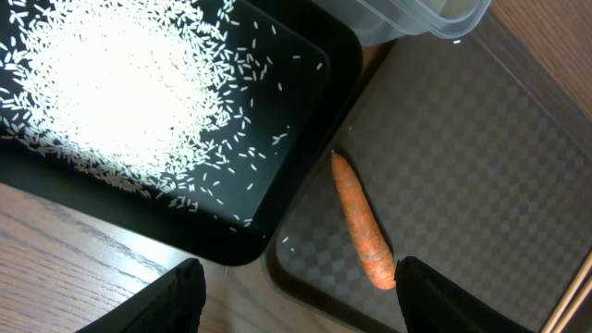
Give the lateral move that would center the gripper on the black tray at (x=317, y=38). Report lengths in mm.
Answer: 15 to the right
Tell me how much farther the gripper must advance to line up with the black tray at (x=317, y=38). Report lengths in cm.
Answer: 17.6
